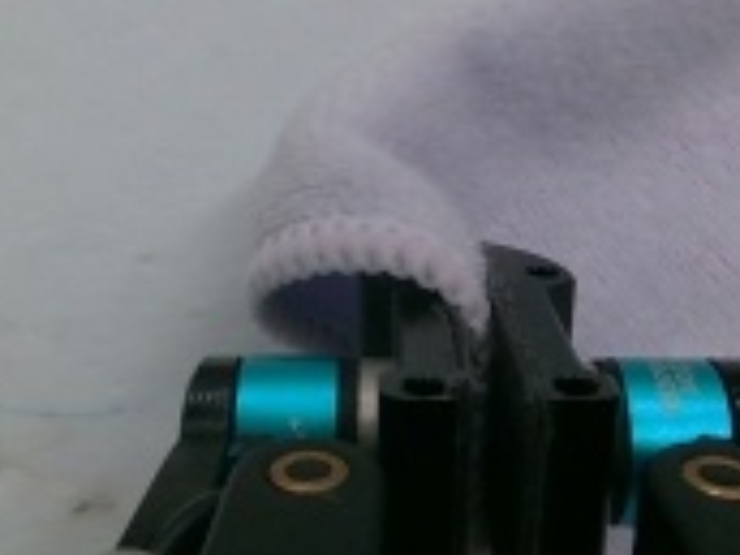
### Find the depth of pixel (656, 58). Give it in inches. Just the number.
4.7

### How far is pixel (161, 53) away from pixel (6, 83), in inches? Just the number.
0.9

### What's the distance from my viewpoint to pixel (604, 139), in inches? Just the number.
4.6

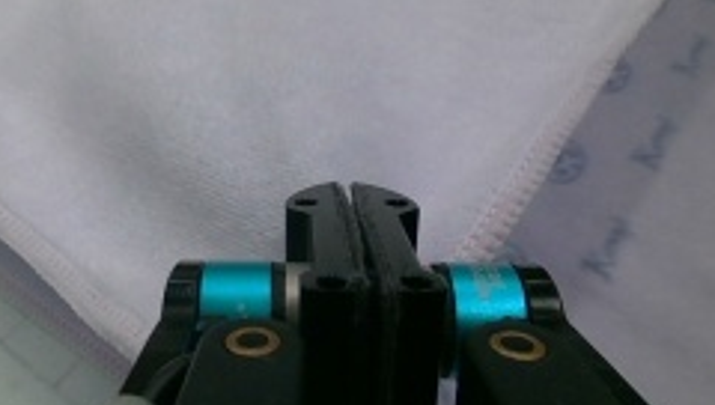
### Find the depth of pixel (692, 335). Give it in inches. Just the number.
8.0

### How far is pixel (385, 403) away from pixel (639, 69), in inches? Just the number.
9.0

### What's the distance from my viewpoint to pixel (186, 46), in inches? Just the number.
8.1

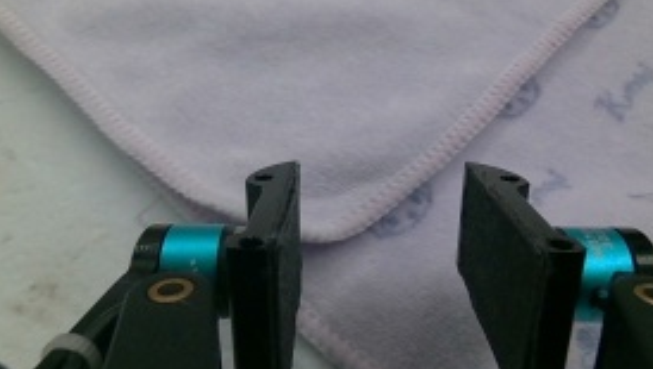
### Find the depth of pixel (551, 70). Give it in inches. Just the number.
6.4

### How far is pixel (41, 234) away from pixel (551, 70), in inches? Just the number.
6.1

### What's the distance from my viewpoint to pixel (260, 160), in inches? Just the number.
5.3

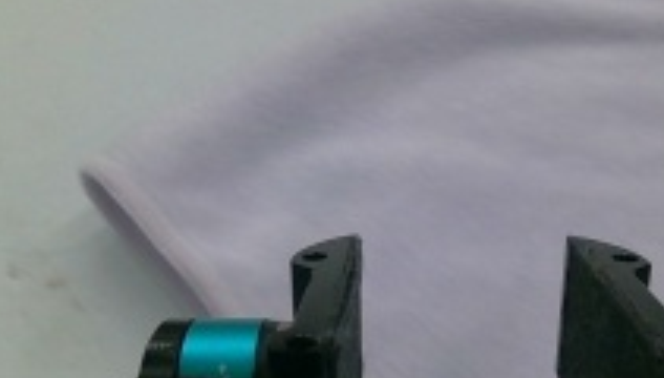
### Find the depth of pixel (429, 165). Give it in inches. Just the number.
8.6

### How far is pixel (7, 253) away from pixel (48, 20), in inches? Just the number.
4.4

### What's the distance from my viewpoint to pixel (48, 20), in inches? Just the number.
11.2

